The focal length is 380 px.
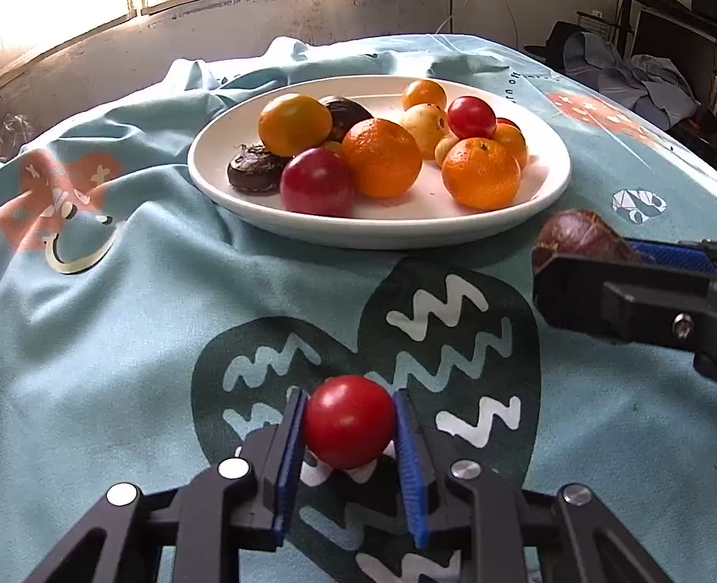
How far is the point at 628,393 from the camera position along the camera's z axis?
129 millimetres

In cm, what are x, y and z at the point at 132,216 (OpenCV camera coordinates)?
(-14.6, -4.9, 20.7)

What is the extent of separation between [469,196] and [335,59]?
0.271m

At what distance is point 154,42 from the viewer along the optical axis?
72.3 cm

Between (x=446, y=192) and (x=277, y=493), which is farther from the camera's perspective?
(x=446, y=192)

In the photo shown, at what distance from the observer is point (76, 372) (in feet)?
0.453

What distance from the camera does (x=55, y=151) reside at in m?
0.224

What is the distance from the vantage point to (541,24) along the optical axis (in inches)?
39.24

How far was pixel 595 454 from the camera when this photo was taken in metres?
0.115

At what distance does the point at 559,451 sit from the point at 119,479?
0.171 m

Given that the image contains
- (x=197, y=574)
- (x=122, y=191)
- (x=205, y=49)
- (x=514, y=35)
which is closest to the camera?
(x=197, y=574)

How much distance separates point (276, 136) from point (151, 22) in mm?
936

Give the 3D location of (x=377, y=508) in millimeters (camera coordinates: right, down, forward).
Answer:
(7, 72, 110)

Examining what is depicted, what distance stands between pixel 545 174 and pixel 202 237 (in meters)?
0.204

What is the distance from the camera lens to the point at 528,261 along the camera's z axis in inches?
7.03

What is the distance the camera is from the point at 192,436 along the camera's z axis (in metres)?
0.126

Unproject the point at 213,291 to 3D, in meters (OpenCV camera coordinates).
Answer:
(-0.067, 0.000, 0.164)

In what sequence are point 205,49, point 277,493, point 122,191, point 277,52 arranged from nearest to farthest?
point 277,493
point 122,191
point 277,52
point 205,49

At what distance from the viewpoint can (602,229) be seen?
0.265 feet

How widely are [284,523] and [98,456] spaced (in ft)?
0.339

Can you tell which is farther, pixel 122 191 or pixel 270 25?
pixel 270 25

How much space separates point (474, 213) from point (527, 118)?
0.127 metres
